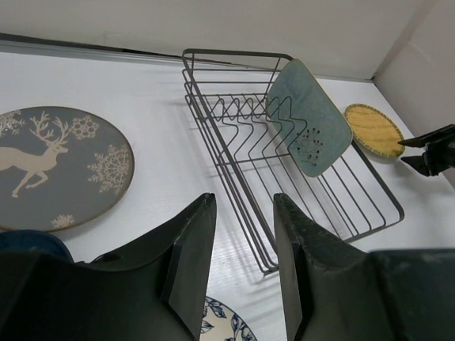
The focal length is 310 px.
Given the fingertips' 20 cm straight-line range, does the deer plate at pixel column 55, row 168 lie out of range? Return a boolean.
true
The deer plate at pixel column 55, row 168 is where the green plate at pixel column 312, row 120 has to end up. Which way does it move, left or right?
left
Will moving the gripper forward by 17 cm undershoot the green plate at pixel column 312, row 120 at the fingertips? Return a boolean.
true
